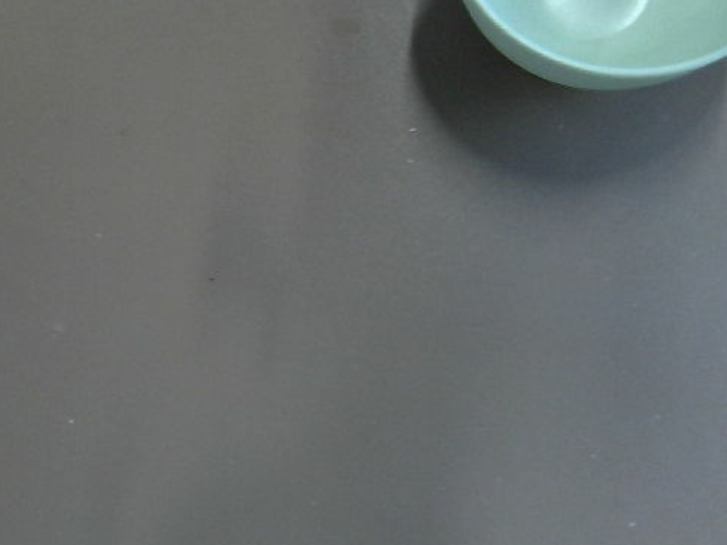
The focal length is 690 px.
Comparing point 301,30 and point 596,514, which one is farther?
point 301,30

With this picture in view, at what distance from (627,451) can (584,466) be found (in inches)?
0.73

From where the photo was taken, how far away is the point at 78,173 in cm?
31.4

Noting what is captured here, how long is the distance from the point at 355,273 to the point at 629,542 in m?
0.157

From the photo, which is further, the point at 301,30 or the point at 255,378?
the point at 301,30

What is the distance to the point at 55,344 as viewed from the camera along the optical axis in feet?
0.993

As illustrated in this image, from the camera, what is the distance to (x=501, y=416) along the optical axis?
29.0 cm

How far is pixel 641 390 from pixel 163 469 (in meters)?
0.205

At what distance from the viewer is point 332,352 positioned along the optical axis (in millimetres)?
297

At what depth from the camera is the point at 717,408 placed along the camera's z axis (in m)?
0.287

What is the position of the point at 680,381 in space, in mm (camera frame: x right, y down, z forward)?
(130, 45, 289)

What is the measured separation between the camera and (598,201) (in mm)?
302

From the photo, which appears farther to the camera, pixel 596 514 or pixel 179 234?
pixel 179 234

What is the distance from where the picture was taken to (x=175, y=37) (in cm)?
32.1

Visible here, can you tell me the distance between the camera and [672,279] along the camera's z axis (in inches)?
11.63

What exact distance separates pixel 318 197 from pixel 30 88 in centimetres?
14.8

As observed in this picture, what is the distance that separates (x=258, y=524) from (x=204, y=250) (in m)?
0.121

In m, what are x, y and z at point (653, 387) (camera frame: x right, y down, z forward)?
(0.119, 0.048, 0.290)

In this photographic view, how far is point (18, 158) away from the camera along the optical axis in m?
0.316

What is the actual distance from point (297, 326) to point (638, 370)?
144 millimetres

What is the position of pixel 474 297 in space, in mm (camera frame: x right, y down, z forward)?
(47, 11, 298)
